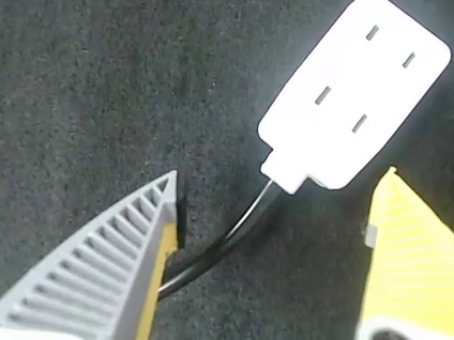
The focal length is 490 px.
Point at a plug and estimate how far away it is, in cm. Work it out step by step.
Pixel: (378, 61)
Endpoints: (279, 184), (411, 18)
Apparent span = sqrt((411 - 279)^2 + (184 - 18)^2) = 212 px
True span ≈ 5.6 cm
Depth = focal length * true span / apparent span = 490 * 5.6 / 212 = 12.9 cm
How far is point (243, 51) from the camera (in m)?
0.150
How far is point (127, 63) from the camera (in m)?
0.153
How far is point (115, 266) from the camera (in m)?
0.095
